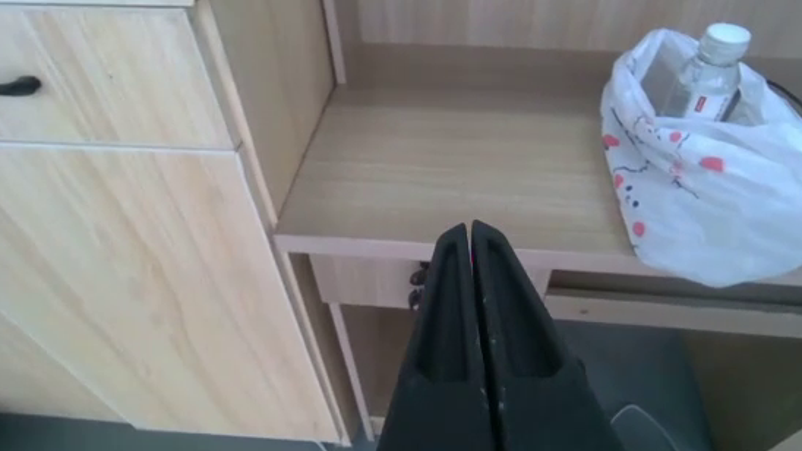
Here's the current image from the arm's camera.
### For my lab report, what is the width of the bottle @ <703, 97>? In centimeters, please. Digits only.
5

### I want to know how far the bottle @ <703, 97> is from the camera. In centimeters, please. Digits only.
45

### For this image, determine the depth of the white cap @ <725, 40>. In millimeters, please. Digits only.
411

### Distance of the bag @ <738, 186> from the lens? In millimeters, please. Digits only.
422

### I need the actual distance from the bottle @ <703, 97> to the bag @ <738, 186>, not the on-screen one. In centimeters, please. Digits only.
9

